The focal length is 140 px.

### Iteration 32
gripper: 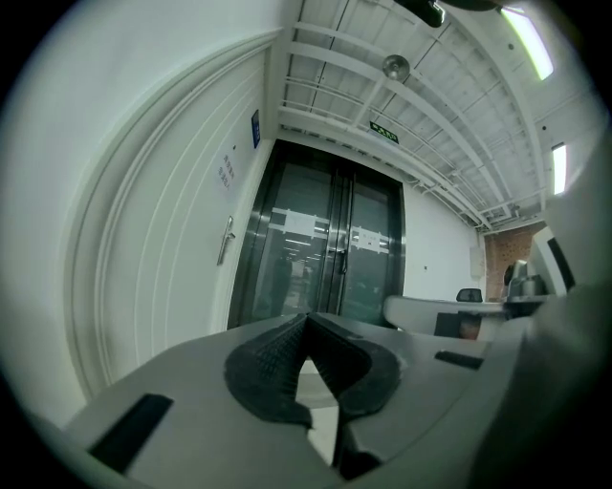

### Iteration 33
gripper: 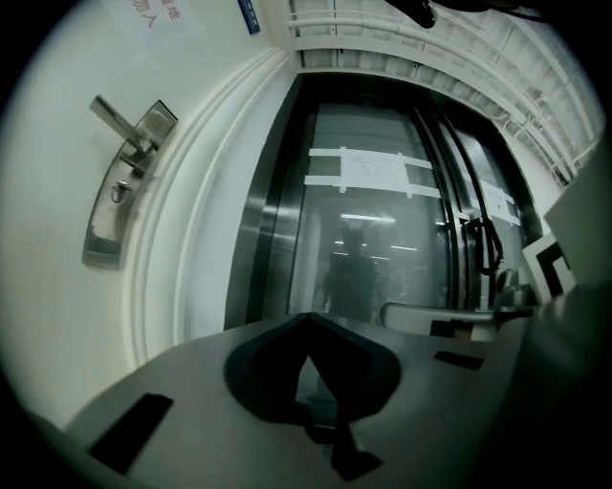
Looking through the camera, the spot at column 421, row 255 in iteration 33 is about 0.48 metres away.
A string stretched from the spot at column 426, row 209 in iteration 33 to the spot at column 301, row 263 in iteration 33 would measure 0.59 metres.
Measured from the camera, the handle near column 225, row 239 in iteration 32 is 0.88 metres away.
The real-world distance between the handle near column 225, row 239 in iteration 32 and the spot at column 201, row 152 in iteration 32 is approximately 0.57 metres.
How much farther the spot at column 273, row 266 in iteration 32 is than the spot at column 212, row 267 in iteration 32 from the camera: 0.62 metres.
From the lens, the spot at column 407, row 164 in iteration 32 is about 1.53 metres away.
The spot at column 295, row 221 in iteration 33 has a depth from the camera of 0.58 metres.
